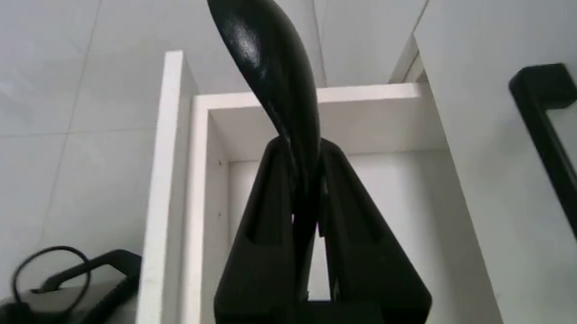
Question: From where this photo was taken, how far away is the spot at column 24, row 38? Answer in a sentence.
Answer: It's roughly 1033mm from the lens.

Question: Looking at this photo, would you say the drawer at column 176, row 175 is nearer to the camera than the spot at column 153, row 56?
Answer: yep

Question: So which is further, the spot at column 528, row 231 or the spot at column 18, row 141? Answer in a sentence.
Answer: The spot at column 18, row 141 is deeper.

